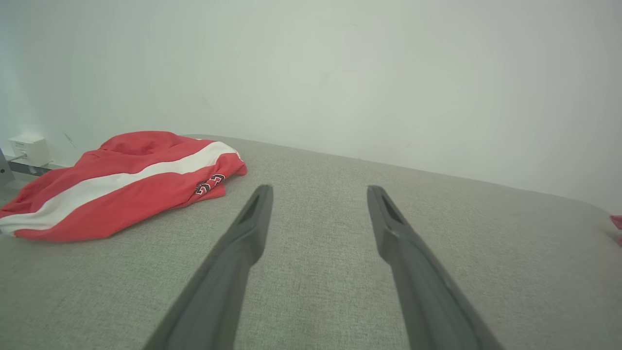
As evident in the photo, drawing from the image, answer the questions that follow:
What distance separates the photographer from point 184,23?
1.882 feet

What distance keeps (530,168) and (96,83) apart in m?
1.31

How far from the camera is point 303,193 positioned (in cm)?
34.2

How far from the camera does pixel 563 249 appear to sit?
1.038 ft

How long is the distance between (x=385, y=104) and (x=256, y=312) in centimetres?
59.9

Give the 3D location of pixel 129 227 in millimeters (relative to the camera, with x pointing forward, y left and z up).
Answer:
(250, 200, -47)

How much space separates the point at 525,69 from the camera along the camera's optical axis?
57.7 cm

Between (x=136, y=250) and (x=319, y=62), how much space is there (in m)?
0.56

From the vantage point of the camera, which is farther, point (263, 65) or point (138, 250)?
point (263, 65)

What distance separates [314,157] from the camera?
0.47 metres

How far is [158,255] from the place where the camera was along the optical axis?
8.95 inches

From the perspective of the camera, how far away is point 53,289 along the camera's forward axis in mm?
187

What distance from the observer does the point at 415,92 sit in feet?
2.03

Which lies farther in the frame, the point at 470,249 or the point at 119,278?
the point at 470,249

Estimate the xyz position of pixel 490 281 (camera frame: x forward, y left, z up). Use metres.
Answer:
(0.253, -0.194, -0.107)

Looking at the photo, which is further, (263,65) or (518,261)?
(263,65)

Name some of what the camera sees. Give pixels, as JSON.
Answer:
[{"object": "small white box", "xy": [29, 148]}]

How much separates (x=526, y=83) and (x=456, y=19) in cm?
25.5
